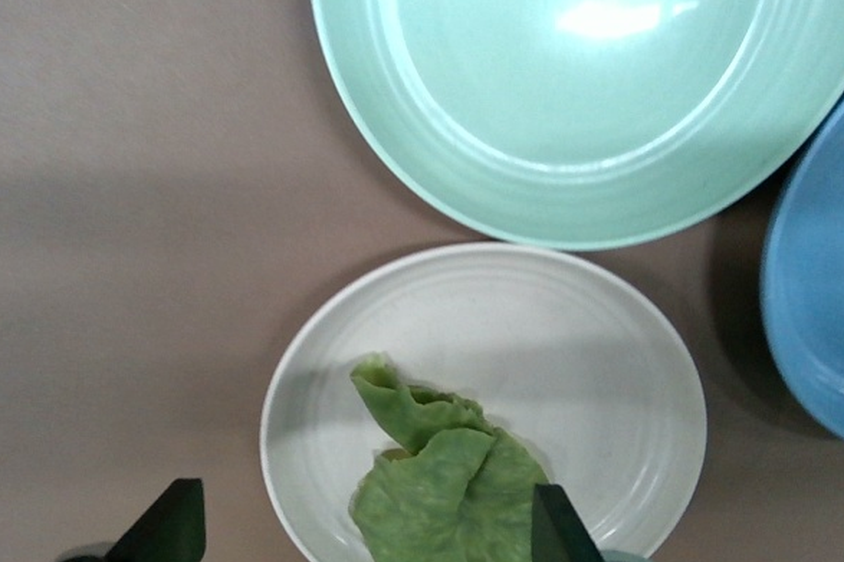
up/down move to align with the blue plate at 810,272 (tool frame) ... up by 2.6 in
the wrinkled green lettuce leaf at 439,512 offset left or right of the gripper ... right by 1.0 in
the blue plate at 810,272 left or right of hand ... right
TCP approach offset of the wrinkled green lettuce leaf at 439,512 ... 3.6 in
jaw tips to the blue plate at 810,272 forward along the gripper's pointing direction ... 3.2 in
